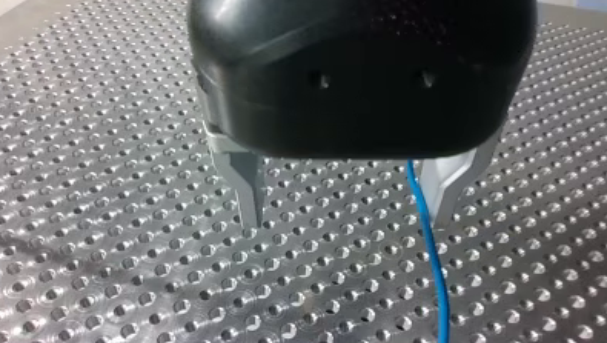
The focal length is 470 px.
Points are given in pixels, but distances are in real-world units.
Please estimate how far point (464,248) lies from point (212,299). approx. 16.2 cm
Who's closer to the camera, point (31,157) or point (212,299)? point (212,299)
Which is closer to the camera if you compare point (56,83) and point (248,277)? point (248,277)
